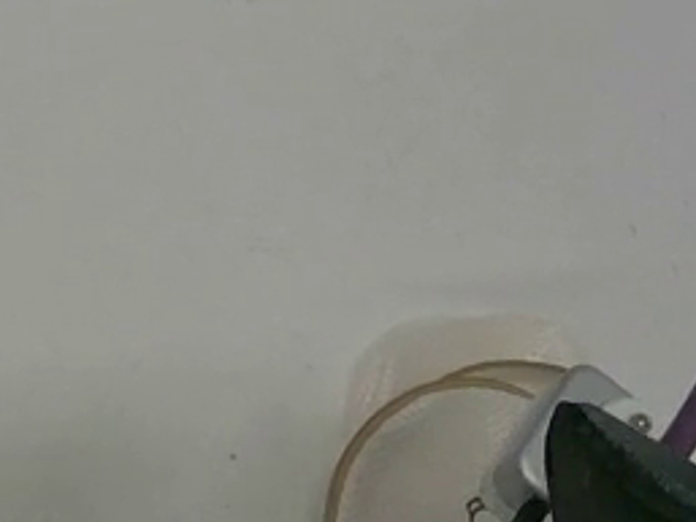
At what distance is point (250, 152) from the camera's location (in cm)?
55.5

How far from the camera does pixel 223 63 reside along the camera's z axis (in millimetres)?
578

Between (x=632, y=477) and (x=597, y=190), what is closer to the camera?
(x=632, y=477)

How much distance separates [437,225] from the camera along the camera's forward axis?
0.60 m

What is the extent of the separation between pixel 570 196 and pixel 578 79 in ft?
0.35

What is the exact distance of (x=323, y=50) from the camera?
2.036ft

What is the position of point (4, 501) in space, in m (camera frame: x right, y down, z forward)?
(-0.135, 0.095, 0.405)

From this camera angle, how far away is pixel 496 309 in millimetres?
586

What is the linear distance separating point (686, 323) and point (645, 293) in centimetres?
3.2

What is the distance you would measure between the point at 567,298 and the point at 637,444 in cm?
50.1

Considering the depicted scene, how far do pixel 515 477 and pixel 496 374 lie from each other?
0.31 m

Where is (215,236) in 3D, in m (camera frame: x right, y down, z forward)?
(-0.065, -0.012, 0.518)

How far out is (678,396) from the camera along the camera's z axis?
2.046ft

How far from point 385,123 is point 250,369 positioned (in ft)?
0.63

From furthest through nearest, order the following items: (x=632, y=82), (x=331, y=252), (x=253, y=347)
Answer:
(x=632, y=82), (x=331, y=252), (x=253, y=347)

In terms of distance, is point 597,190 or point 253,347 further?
point 597,190

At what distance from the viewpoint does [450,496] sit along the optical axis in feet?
1.66

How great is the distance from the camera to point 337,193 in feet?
1.87

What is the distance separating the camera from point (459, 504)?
0.51 metres

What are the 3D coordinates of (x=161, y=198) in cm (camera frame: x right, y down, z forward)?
(-9.1, -3.0, 51.4)

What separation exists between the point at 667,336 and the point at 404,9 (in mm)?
258

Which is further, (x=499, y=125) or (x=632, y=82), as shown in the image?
(x=632, y=82)

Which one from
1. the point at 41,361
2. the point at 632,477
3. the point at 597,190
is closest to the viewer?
the point at 632,477
